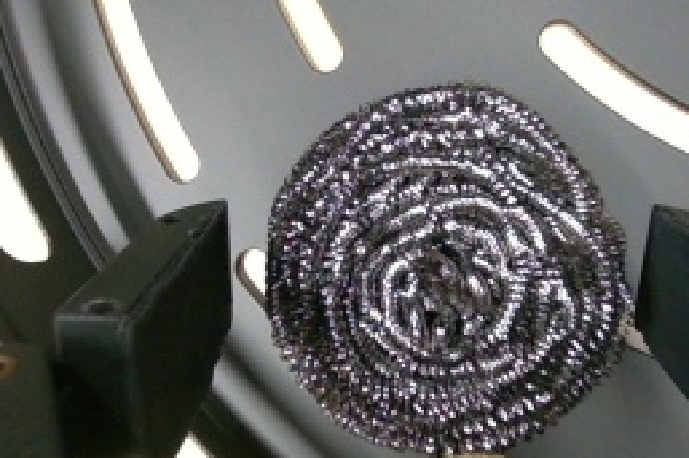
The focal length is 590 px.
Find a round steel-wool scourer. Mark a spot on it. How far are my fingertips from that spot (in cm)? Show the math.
Where the fingertips would meet: pixel (423, 226), depth ~ 11.2 cm
Round steel-wool scourer: pixel (451, 306), depth ~ 8.4 cm
Ahead = object depth - fingertip depth = 8.4 - 11.2 = -2.8 cm
Right of the fingertips ~ 0.2 cm
Down from the fingertips ~ 1.0 cm
Distance = sqrt(ahead**2 + right**2 + down**2) = sqrt((-2.8)**2 + 0.2**2 + 1.0**2) = 3.0 cm
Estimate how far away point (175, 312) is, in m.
0.074
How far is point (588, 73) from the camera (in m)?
0.121
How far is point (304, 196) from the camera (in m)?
0.086
